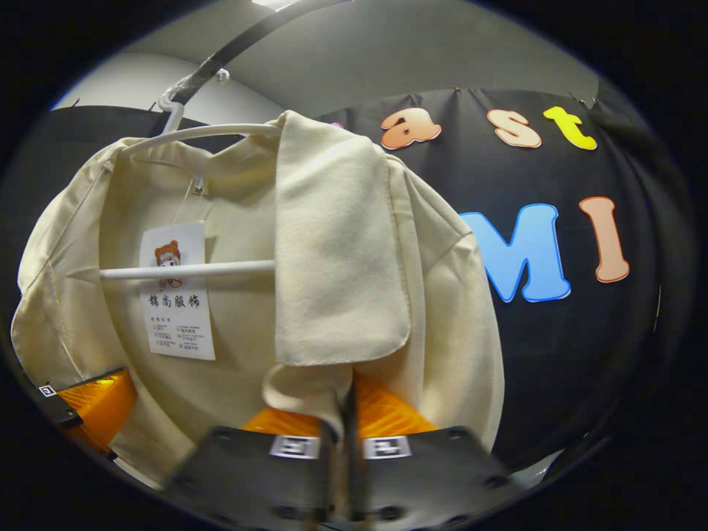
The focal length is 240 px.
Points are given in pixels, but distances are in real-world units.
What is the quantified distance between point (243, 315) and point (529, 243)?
0.630m

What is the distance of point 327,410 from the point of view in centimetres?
8.4

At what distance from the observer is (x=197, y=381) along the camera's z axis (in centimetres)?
11.5

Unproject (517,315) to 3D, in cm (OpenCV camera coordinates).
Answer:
(40.2, 13.4, 46.4)

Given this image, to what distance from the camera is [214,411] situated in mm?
111

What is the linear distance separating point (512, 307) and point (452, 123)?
0.706m

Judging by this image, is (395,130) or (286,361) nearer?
(286,361)

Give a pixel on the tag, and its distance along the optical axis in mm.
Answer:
[177, 292], 122 mm

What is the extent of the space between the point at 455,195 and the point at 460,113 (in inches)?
16.92

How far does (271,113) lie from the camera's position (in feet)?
5.924

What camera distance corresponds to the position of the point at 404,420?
78 mm

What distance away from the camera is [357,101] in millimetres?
1816

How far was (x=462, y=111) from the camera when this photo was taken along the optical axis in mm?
630

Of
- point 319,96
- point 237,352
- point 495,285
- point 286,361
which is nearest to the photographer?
point 286,361

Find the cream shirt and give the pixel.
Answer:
(339, 243)

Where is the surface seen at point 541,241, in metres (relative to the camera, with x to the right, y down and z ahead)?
(0.485, -0.073, 0.460)

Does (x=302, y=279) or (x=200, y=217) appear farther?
(x=200, y=217)

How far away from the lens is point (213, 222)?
14.2cm

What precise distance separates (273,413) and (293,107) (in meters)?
2.774
